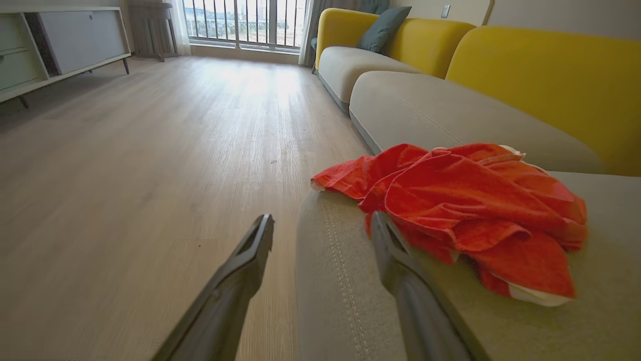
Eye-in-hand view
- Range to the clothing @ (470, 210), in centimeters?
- about 23.6 cm
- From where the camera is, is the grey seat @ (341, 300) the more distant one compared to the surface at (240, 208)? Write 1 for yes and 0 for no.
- 0
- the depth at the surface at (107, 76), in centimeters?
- about 205.9 cm
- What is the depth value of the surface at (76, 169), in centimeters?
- about 94.1 cm
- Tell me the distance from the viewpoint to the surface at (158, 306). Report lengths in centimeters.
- about 55.5 cm
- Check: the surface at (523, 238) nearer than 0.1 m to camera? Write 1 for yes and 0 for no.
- 0
